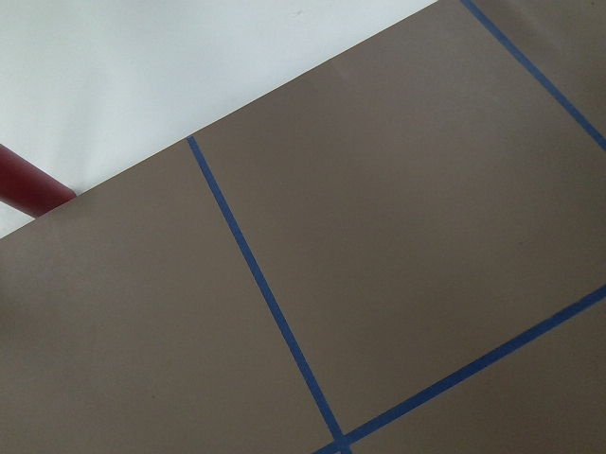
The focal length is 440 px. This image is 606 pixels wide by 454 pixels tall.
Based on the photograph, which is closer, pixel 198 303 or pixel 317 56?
pixel 198 303

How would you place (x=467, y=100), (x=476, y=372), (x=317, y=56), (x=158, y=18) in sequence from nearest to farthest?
(x=476, y=372), (x=467, y=100), (x=317, y=56), (x=158, y=18)

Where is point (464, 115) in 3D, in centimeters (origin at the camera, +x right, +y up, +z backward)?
(18.9, 13.4, -51.6)

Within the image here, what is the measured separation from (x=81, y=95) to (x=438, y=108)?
558mm

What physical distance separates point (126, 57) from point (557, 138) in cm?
64.9

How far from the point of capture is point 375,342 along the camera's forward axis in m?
0.448

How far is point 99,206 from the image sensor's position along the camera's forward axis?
548 millimetres

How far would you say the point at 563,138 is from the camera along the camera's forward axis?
1.607 ft

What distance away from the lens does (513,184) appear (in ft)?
1.578

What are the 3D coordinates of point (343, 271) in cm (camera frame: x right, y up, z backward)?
(4.3, -4.6, -47.7)

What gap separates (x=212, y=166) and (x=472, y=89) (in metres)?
0.328

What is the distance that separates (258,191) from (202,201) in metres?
0.069

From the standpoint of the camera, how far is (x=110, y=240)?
530mm

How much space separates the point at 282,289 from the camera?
48.0 centimetres

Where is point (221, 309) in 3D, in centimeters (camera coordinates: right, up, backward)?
(-9.0, -8.8, -48.3)

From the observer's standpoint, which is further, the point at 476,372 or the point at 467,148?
the point at 467,148

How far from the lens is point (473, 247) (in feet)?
1.525

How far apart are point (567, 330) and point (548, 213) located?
0.122 metres

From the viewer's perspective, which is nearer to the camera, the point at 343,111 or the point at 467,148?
the point at 467,148

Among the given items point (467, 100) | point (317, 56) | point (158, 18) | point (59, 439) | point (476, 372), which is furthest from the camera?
point (158, 18)

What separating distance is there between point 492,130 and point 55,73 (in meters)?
0.692

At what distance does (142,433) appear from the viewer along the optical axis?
1.482 ft

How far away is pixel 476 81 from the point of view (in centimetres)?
52.9
